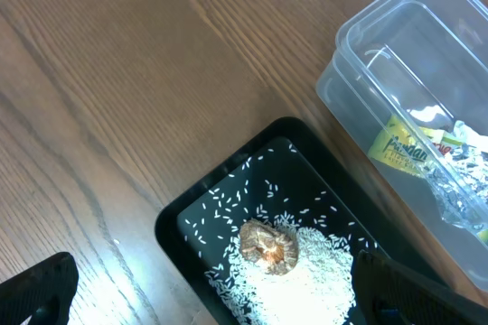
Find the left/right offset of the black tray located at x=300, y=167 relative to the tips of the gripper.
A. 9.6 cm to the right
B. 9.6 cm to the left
A
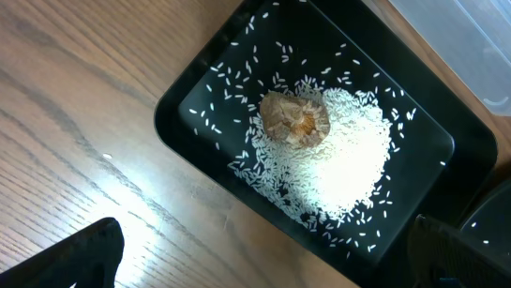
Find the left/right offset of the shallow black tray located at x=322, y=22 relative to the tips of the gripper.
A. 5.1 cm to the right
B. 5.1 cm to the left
A
